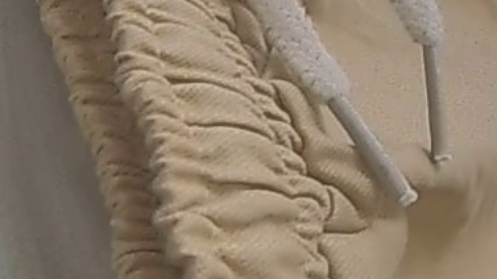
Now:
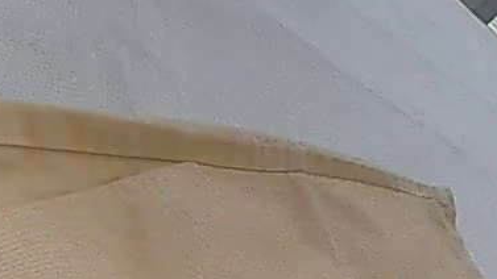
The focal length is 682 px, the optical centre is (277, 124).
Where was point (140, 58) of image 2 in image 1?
out of view
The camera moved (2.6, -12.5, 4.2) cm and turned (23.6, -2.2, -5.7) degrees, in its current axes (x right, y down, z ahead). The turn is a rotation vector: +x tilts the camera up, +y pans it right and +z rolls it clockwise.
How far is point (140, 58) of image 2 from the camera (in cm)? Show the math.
Same point in image 1: out of view, so can't triangulate
Estimated depth ≈ 36.7 cm
